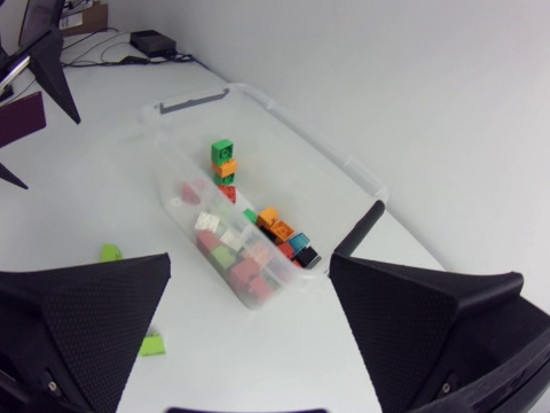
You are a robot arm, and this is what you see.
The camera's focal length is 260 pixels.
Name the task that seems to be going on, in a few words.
sorting blocks into a bin
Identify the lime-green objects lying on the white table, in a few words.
small toy building blocks
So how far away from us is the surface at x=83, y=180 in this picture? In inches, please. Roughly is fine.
Somewhere near 15in.
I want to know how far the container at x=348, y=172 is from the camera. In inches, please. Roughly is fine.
The container at x=348, y=172 sits about 13in away.
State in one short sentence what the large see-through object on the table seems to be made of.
It seems to be made of clear plastic.
